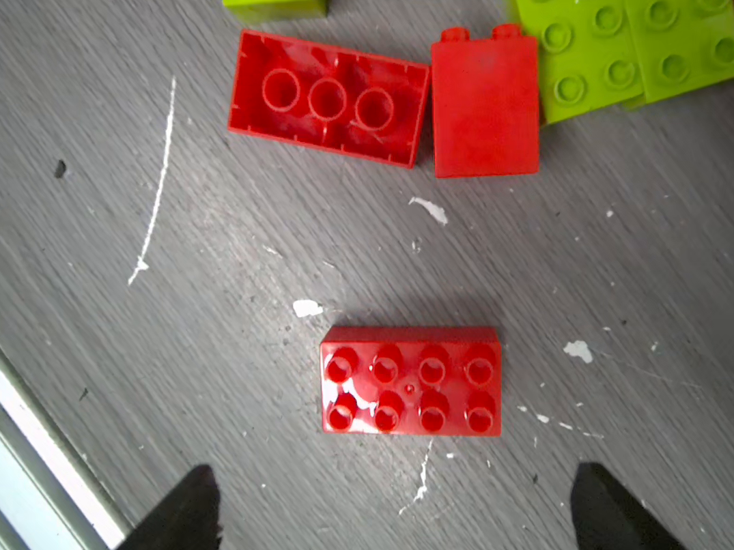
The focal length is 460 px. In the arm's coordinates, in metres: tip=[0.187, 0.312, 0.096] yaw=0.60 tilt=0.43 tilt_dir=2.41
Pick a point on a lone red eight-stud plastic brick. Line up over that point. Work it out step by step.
Lone red eight-stud plastic brick: pixel (410, 380)
Where the gripper would land: (417, 371)
Gap right in the image: about -0.003 m
Gap up in the image: about -0.004 m
Image right, in the arm's axes = (cos(yaw), sin(yaw)) = (cos(0.60), sin(0.60)) = (0.825, 0.565)
Image up, in the arm's axes = (-sin(yaw), cos(yaw)) = (-0.565, 0.825)
Move = gap right * image right + gap up * image up = -0.003 * (0.825, 0.565) + (-0.004) * (-0.565, 0.825) = (0.000, -0.005) m
New position = tip + move = (0.187, 0.312) + (0.000, -0.005) = (0.187, 0.307) m
Distance to move = sqrt(0.000^2 + (-0.005)^2) = 0.005 m
Lined up to begin with (within 0.02 m)? 0.005 < 0.02, so yes
